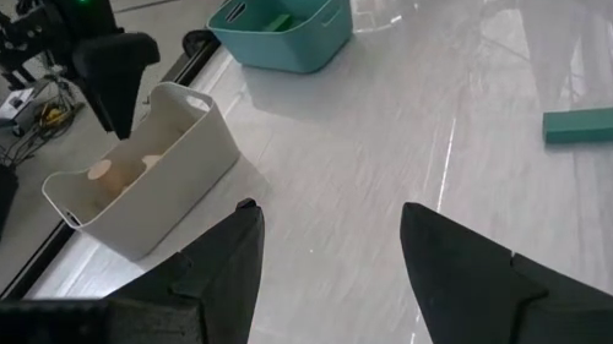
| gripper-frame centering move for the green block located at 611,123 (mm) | 242 to the right; 33 down |
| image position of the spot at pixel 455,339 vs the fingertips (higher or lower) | lower |
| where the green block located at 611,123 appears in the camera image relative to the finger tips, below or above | above |
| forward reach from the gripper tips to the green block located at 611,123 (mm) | 209 |
